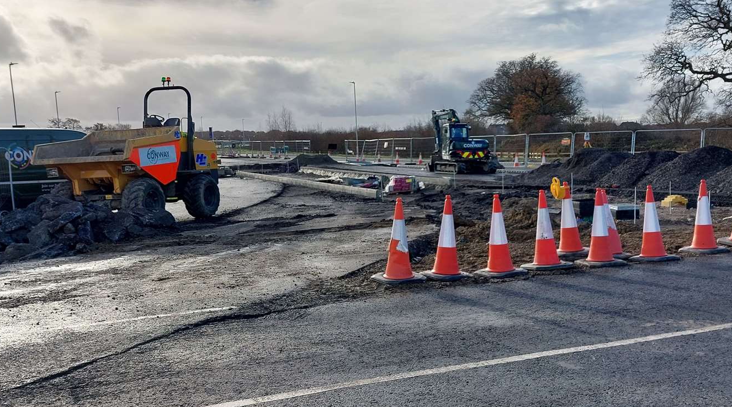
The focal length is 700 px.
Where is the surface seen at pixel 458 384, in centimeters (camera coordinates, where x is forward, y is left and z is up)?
(442, -59, -115)

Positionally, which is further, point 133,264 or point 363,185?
point 363,185

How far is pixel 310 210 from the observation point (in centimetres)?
1727

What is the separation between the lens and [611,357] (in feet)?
16.0

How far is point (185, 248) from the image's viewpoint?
11470 mm

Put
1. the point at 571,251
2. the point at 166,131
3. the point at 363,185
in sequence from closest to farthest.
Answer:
the point at 571,251, the point at 166,131, the point at 363,185

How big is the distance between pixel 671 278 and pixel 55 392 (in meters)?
6.09

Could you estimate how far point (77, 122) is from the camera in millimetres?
41567

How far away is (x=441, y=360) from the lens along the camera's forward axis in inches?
194

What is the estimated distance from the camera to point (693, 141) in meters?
30.1

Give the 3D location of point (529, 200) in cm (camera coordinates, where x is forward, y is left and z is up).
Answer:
(1408, -330, 6)

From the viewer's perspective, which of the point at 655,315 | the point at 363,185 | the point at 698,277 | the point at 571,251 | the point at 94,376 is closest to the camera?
the point at 94,376

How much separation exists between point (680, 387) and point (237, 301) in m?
4.36

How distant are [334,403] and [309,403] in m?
0.15

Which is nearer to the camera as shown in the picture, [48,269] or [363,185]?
[48,269]

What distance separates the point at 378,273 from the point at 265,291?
1338mm

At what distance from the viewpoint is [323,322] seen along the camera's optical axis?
6154 mm

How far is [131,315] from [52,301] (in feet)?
4.80

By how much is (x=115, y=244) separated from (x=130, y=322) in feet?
20.1

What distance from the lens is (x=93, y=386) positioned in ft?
15.4

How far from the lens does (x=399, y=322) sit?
6.04 meters

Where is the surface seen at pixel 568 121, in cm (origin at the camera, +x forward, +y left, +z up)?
(5562, -1612, 657)

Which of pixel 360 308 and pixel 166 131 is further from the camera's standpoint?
pixel 166 131
